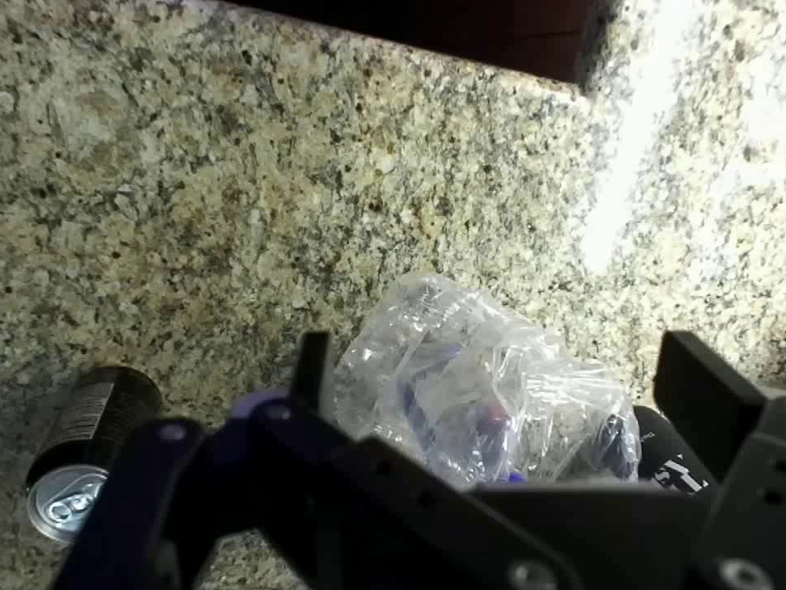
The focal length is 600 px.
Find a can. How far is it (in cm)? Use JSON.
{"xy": [115, 400], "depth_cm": 40.2}
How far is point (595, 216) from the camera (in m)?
0.495
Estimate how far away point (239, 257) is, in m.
0.440
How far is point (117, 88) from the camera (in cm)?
38.5
